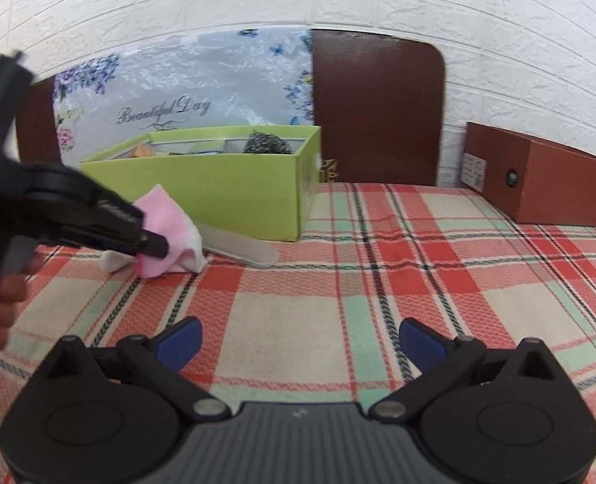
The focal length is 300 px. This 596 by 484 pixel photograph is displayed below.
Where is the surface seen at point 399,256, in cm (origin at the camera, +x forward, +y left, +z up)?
(28.0, -9.6, -1.3)

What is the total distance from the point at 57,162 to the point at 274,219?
51.0 centimetres

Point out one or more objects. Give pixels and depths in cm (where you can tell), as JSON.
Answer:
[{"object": "pale flat strip", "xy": [240, 250], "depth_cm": 28.5}, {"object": "dark brown board", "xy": [377, 108], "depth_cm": 42.9}, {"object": "glove", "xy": [166, 232]}, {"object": "brown box", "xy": [547, 182], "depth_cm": 29.8}, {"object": "white brick wall", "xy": [215, 5], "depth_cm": 37.3}]

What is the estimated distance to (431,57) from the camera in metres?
0.387

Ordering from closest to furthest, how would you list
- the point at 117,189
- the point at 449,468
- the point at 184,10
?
the point at 449,468
the point at 117,189
the point at 184,10

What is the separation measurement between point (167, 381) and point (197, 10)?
0.532 metres

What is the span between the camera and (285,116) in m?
0.439

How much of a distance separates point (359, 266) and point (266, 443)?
0.760 ft

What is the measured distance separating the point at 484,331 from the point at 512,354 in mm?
138

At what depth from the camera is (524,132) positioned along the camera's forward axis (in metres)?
0.444

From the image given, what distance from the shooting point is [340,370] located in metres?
0.169

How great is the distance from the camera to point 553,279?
0.758ft

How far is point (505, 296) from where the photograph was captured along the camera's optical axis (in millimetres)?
220

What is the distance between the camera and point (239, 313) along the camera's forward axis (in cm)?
21.4

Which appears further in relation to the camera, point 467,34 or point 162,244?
point 467,34

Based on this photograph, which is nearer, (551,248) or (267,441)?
(267,441)

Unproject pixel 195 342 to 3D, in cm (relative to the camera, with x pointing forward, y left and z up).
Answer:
(11.7, 4.2, -4.1)

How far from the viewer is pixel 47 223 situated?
129 mm
